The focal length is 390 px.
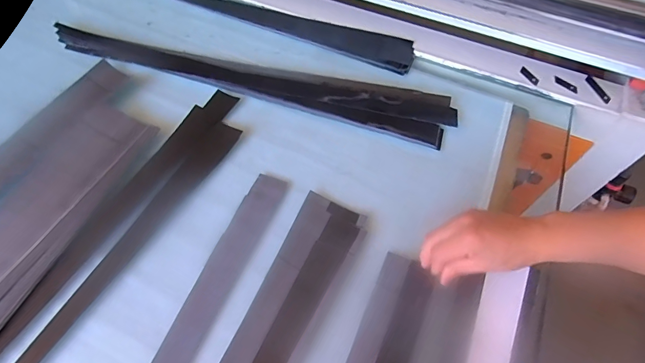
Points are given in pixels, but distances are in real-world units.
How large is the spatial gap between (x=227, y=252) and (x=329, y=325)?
0.17 meters

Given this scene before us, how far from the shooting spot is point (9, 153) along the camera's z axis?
24.22 inches

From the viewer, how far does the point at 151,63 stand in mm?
733

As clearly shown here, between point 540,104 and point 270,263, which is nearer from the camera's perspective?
point 270,263

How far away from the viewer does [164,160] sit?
0.62 meters

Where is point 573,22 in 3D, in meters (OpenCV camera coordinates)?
(0.391, -0.247, 0.607)

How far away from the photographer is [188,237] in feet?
1.81

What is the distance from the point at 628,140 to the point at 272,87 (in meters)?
0.67

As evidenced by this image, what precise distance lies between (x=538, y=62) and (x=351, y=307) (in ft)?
1.95

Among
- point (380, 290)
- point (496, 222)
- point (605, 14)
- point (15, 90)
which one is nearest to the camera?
point (496, 222)

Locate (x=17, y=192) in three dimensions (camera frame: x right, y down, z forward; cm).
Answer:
(-45.5, 1.6, 56.7)

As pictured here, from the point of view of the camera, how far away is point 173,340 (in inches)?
18.35

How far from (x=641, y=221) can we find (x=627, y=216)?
1.2cm

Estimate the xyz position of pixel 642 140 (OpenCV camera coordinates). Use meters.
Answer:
(0.589, -0.075, 0.718)

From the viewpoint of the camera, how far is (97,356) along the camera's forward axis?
0.47 m

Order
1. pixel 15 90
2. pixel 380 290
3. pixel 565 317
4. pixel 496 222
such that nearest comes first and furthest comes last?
pixel 496 222 → pixel 380 290 → pixel 15 90 → pixel 565 317

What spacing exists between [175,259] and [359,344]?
0.27 metres

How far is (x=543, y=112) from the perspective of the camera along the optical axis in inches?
29.58

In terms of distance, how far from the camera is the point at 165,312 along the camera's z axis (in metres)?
0.50

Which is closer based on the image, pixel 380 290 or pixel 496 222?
pixel 496 222

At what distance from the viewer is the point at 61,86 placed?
69.9 cm

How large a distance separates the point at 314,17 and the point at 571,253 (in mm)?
660

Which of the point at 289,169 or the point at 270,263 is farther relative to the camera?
the point at 289,169
